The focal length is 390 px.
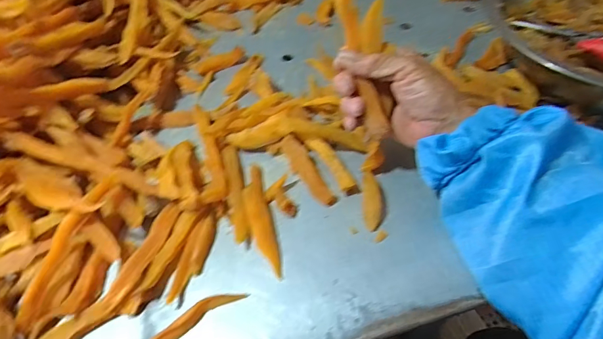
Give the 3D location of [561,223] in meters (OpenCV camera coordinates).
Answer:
(0.174, 0.036, 0.263)

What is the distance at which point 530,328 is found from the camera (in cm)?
28.4

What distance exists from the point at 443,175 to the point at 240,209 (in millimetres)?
181

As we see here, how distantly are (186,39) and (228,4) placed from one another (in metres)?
0.105

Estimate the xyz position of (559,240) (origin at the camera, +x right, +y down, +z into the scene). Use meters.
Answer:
(0.171, 0.047, 0.261)

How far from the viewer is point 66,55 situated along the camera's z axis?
0.431m

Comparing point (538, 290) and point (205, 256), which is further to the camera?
point (205, 256)

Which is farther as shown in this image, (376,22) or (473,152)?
(376,22)

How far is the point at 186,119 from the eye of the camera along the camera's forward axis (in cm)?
46.1

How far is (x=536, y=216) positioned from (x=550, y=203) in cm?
1.2

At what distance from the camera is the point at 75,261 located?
352 millimetres

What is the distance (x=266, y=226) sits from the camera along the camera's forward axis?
353 mm

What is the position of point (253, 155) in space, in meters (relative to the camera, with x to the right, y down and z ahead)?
(-0.052, -0.015, 0.423)

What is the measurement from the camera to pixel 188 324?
0.316 metres

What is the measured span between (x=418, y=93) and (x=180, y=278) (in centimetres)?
25.1

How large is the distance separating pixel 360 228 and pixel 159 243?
0.594 ft

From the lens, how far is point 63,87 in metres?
0.405

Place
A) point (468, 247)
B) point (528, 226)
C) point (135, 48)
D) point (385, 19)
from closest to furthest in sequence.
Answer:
point (528, 226) < point (468, 247) < point (135, 48) < point (385, 19)

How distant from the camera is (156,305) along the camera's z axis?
332 mm

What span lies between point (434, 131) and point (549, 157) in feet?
0.276

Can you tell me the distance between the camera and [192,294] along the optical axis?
335 mm

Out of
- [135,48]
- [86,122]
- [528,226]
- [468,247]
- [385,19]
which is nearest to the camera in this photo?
[528,226]

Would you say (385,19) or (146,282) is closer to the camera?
(146,282)
